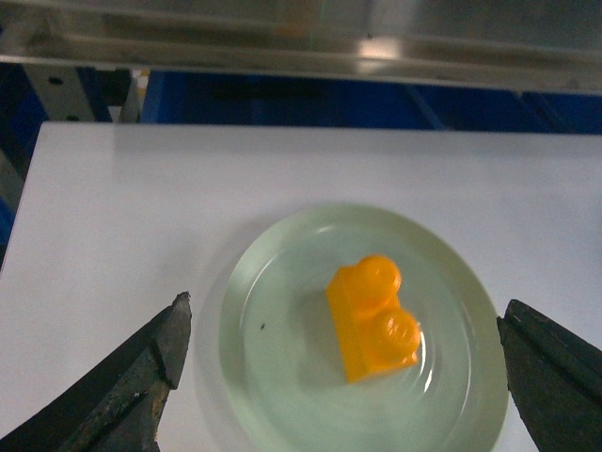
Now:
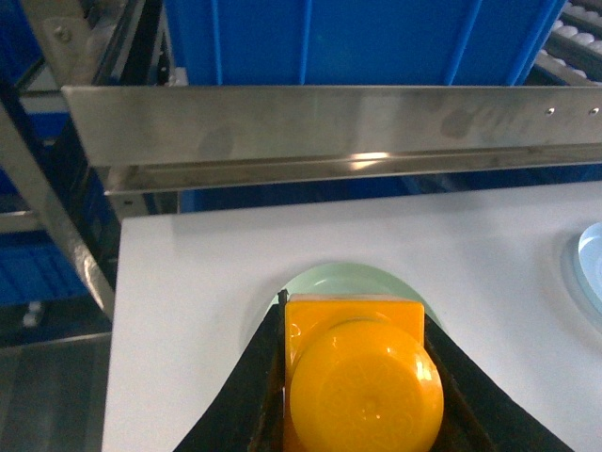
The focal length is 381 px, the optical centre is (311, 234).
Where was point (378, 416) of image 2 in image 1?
moved
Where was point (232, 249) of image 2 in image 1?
[198, 175]
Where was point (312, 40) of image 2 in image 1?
out of view
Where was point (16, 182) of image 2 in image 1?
out of view
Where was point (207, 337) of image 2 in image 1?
[147, 296]
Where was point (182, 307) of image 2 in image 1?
[113, 249]
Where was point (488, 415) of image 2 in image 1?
on the gripper
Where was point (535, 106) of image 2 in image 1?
out of view
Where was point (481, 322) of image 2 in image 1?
[537, 300]
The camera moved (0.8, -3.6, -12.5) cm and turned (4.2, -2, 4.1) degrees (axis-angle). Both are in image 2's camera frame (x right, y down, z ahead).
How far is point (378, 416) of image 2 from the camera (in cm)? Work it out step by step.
Match in image 1: it moved, so can't triangulate
Depth ≈ 6.4 cm
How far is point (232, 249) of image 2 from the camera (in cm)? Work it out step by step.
Match in image 1: (198, 175)
Lens distortion: small
Corrected for the turn = (198, 175) rotated by (-4.2, 2, -4.1) degrees = (210, 211)
Parallax in y = 211 - 249 = -38 px
Pixels from centre = 211 - 234 = -23 px
Depth = (focal length · move down - pixels from centre · move ahead) / parallax = (381 · (-3.6) - (-23) · (-12.5)) / (-38) = (-1371.6 - 287.5) / (-38) = -1659.1 / (-38) = 43.7 cm
